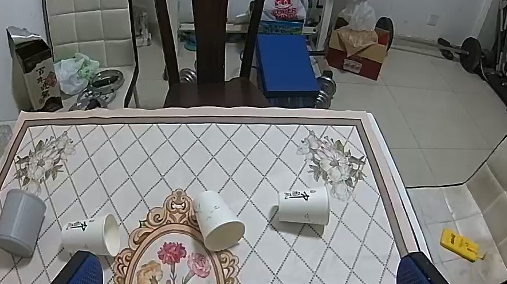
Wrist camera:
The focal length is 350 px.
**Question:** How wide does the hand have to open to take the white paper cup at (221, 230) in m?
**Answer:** 0.06 m

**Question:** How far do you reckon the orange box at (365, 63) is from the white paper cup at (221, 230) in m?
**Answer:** 1.96 m

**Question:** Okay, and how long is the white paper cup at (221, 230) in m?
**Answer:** 0.10 m

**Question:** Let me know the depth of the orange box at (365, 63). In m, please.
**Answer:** 2.19 m

